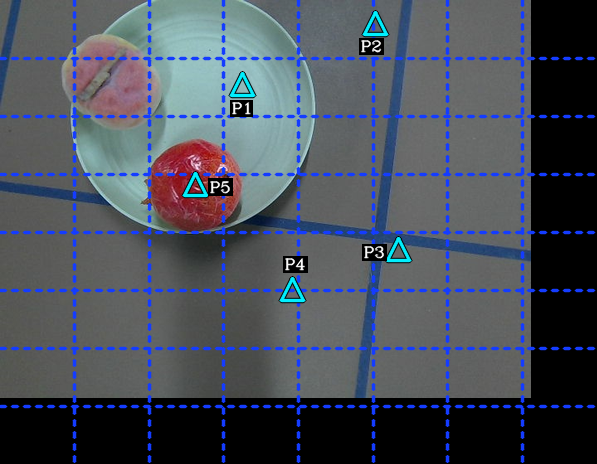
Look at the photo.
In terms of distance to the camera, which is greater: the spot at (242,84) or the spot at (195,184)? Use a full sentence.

Depth comparison of the spot at (242,84) and the spot at (195,184): the farther is the spot at (242,84).

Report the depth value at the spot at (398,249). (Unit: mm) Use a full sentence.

In this image, the depth of the spot at (398,249) is roughly 371 mm.

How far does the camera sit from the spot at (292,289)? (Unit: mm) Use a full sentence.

The camera is separated from the spot at (292,289) by 373 mm.

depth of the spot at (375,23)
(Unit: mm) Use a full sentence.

In this image, the depth of the spot at (375,23) is roughly 387 mm.

